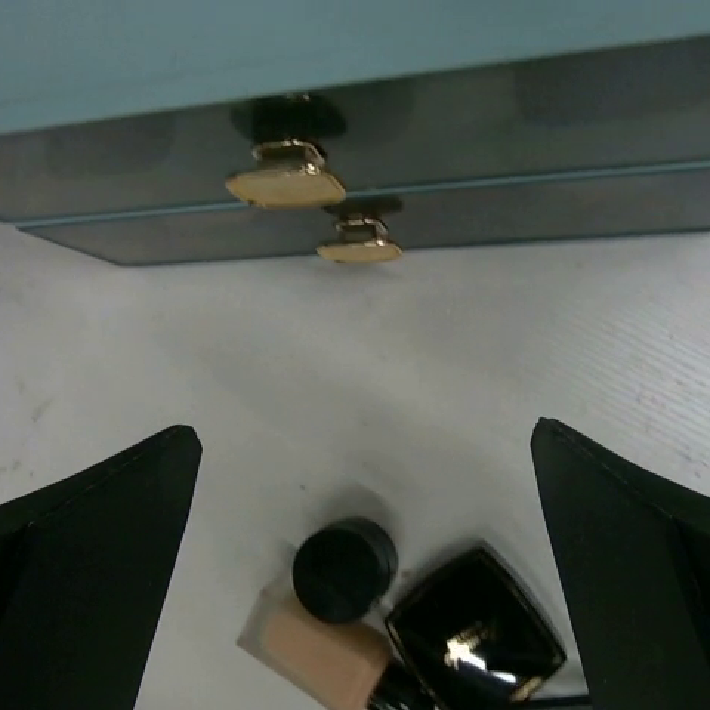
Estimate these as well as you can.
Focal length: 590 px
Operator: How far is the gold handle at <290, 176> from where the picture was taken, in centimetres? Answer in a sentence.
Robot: The distance between the lens and the gold handle at <290, 176> is 18.8 centimetres.
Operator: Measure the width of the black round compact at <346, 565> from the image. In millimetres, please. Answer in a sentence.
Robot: For the black round compact at <346, 565>, the width is 52 millimetres.
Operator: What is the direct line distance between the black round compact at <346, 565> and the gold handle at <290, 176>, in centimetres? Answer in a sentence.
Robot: Measured in 3D, the distance from the black round compact at <346, 565> to the gold handle at <290, 176> is 17.8 centimetres.
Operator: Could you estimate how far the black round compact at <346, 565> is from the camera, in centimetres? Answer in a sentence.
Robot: The black round compact at <346, 565> sits 27.4 centimetres from the camera.
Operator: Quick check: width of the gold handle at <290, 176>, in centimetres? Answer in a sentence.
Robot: The estimated width of the gold handle at <290, 176> is 3.2 centimetres.
